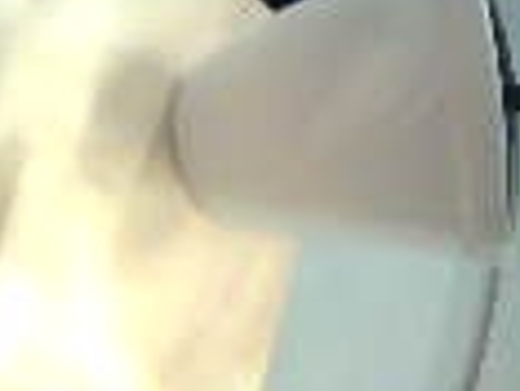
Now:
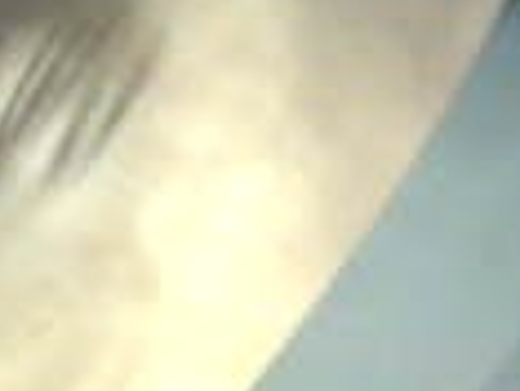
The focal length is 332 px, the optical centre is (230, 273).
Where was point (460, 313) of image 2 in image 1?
[378, 372]
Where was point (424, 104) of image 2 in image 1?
[258, 355]
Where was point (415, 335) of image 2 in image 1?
out of view
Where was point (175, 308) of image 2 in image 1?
out of view
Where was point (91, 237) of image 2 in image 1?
out of view
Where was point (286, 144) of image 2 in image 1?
out of view
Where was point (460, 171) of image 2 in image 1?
[345, 257]
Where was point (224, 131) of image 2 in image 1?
out of view
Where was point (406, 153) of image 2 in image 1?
[257, 383]
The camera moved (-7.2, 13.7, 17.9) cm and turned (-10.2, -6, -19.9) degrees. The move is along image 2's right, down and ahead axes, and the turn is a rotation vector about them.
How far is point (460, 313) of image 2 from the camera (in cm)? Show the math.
In image 1: (378, 372)
Lens distortion: too large to triangulate
Depth by eye ≈ 49.7 cm
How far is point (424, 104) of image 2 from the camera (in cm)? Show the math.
In image 1: (258, 355)
Lens distortion: too large to triangulate
Depth by eye ≈ 16.8 cm
